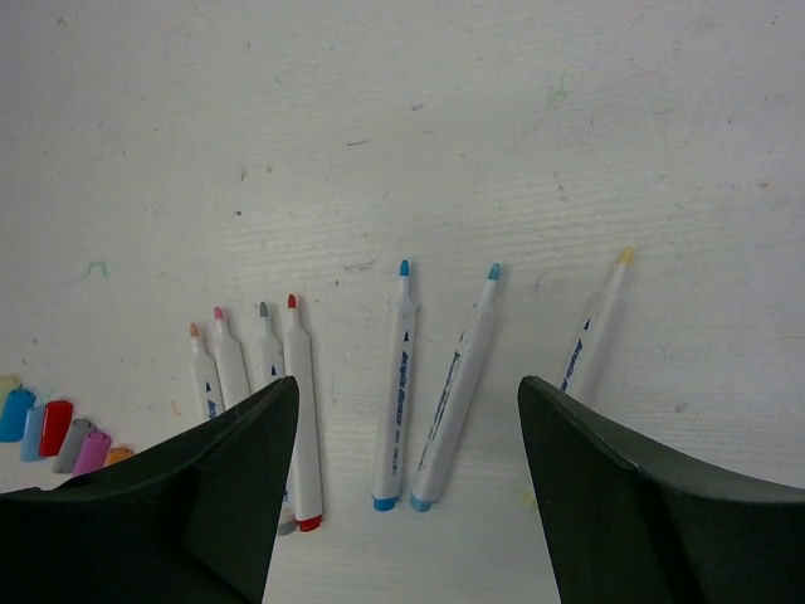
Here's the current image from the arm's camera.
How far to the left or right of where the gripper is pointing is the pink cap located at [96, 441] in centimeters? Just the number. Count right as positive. -17.5
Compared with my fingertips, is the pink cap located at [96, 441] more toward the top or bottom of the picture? bottom
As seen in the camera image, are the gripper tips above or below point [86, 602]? above
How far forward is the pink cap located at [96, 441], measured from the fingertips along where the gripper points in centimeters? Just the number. 3.6
